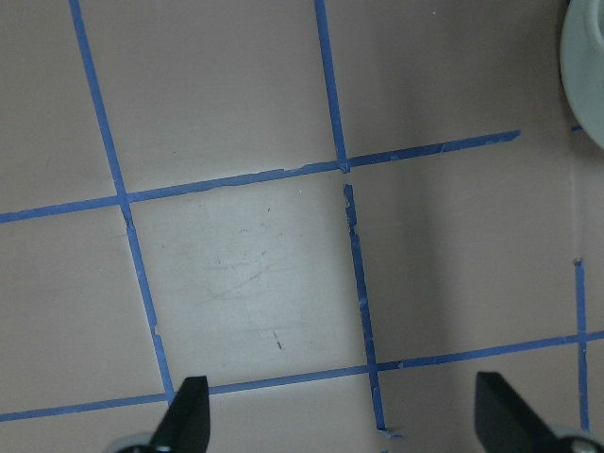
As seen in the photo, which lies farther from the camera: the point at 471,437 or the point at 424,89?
the point at 471,437
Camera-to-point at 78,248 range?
0.484 m
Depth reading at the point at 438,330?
0.501 m
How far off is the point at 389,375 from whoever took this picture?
0.513 m
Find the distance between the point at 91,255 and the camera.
0.486 m
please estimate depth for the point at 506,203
0.469 m
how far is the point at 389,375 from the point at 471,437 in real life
0.132 m
